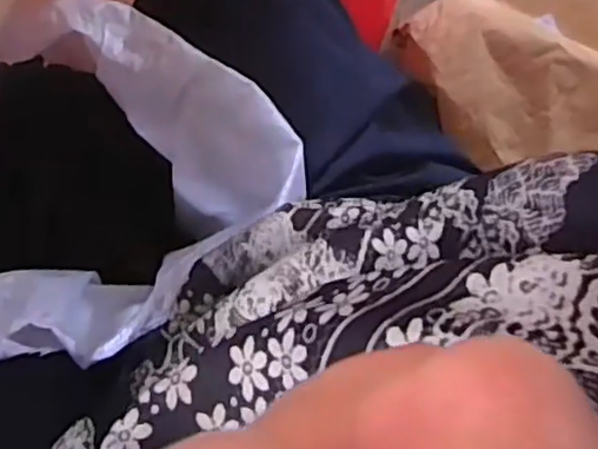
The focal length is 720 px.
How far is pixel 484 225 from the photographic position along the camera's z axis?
33.4cm

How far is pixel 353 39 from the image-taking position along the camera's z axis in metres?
0.580

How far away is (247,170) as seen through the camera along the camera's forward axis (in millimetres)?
579

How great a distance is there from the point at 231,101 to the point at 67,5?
5.63 inches

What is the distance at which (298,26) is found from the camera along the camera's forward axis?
1.855 feet

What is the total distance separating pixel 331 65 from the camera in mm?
570

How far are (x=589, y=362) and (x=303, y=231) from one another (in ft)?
0.872

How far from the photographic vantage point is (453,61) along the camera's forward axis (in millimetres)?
1012

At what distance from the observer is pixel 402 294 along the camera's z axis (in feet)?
0.982

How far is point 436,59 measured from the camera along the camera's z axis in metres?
1.011

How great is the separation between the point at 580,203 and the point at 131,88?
0.357m

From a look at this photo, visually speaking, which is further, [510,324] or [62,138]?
[62,138]

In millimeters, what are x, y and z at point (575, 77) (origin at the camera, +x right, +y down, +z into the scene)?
(379, -204, 1002)

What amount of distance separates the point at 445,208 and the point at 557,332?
0.115 m

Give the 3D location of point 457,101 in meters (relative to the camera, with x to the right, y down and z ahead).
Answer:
(0.222, -0.173, 1.017)

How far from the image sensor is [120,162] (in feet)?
2.218

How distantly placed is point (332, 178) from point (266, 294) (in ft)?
0.492

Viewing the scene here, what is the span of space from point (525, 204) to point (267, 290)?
0.572 feet

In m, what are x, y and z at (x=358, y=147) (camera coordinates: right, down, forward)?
(0.045, -0.059, 0.556)
